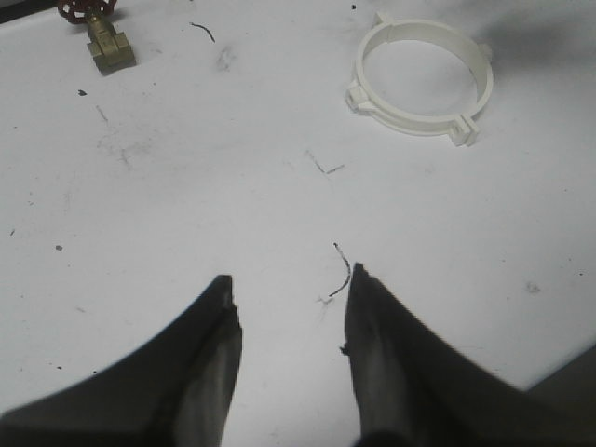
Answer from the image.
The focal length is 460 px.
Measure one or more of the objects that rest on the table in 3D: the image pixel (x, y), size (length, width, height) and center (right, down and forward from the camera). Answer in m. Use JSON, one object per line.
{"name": "white plastic ring", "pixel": [461, 128], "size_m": [0.123, 0.122, 0.020], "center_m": [0.113, -0.134, 0.409]}
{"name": "brass valve", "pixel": [108, 48], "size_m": [0.052, 0.032, 0.026], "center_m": [-0.170, -0.162, 0.405]}

